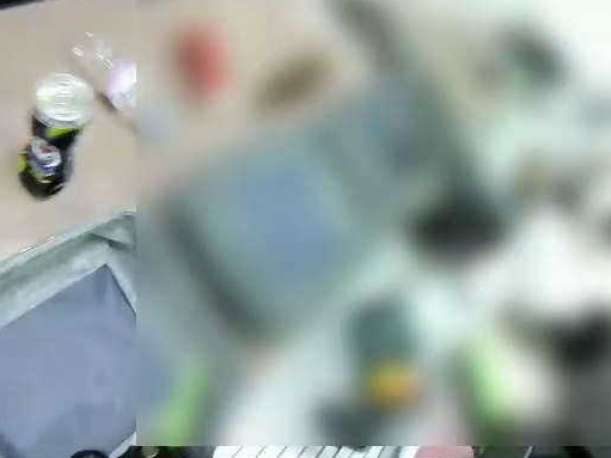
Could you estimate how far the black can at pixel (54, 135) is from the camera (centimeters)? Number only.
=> 32.3
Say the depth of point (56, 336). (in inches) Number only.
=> 14.1
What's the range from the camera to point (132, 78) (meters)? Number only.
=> 0.526
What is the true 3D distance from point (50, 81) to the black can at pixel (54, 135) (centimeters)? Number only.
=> 4.8
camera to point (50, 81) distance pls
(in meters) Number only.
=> 0.315
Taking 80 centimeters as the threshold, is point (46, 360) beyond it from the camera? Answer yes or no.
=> No
